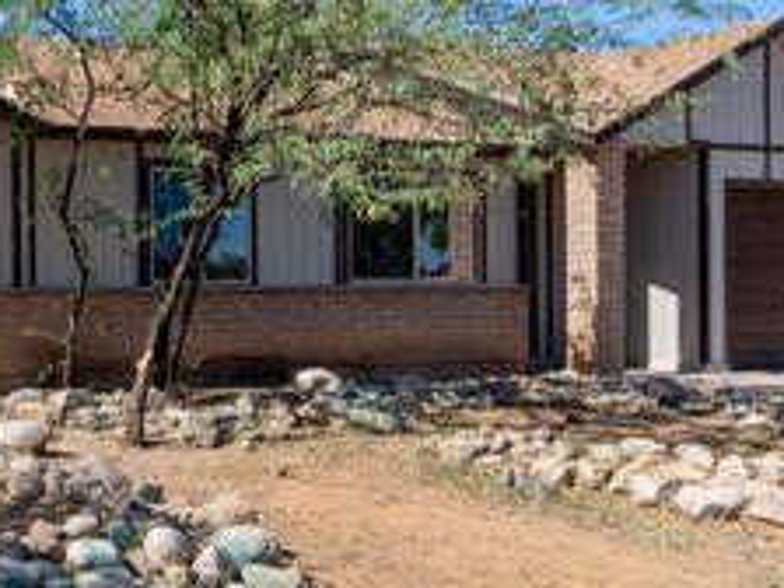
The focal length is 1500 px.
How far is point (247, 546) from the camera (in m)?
7.461
